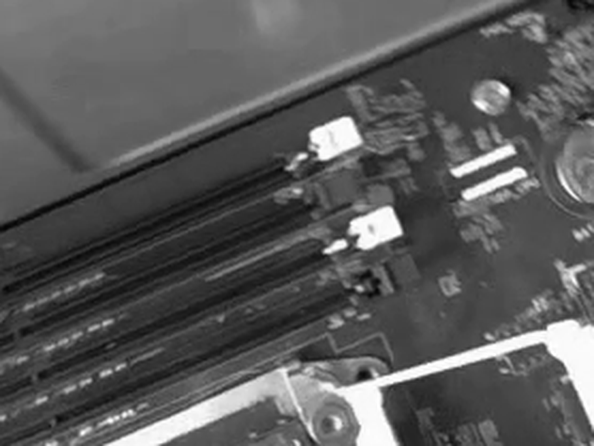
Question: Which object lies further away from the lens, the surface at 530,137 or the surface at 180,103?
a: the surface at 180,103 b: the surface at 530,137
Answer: b

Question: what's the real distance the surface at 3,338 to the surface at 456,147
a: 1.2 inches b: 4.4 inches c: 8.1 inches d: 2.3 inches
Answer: b

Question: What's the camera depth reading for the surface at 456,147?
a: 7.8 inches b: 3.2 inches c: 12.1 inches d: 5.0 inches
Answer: a

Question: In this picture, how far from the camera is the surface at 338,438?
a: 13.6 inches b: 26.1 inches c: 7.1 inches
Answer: c

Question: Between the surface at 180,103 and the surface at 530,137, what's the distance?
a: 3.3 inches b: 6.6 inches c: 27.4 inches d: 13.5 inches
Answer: a

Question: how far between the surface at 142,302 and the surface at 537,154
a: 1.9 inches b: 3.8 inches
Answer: b

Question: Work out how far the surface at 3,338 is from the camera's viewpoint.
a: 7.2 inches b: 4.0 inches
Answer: a

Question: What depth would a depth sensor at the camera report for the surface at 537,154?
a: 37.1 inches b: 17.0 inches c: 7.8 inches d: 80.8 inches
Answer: c

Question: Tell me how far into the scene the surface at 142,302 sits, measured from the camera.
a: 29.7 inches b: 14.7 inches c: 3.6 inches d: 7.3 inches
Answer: d

